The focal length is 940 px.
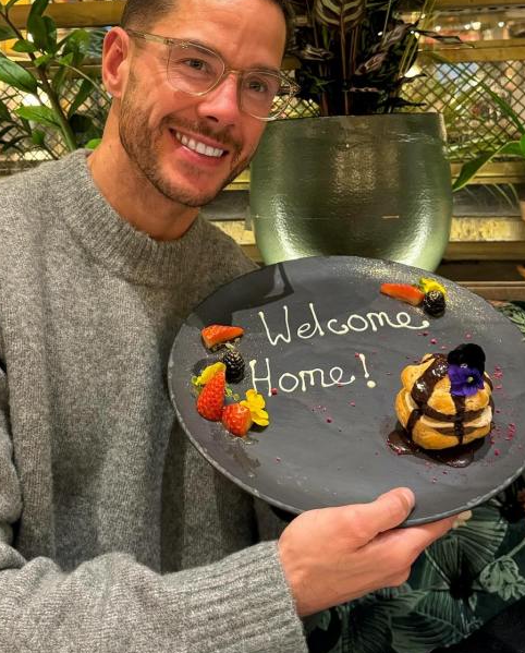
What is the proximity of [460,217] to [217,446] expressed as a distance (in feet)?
2.77

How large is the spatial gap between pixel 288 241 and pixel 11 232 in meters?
0.43

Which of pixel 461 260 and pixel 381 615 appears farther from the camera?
pixel 461 260

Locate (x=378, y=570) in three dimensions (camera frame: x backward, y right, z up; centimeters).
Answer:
(-88, 10, -22)

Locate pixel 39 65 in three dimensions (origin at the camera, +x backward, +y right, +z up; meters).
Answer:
(-1.44, -0.35, 0.41)

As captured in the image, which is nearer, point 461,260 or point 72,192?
point 72,192

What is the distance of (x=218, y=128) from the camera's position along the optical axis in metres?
1.06

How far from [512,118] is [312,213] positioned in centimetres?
42

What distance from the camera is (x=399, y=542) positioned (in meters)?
0.88

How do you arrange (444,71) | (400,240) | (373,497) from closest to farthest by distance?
(373,497) → (400,240) → (444,71)

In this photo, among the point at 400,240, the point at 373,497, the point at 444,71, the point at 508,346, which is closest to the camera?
the point at 373,497

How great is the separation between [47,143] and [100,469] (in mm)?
789

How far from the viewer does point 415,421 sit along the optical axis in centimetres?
96

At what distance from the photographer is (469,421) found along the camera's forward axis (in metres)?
0.95

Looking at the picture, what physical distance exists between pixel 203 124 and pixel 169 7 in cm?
14

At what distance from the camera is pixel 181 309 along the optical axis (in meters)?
1.16

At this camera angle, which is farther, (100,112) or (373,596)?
(100,112)

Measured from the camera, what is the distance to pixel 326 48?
1269 millimetres

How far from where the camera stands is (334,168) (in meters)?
1.27

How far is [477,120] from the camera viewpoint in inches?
63.4

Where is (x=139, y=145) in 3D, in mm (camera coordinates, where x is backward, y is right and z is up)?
(-1069, -140, 207)

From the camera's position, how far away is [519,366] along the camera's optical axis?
1067mm

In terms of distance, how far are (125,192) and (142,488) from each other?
1.14ft
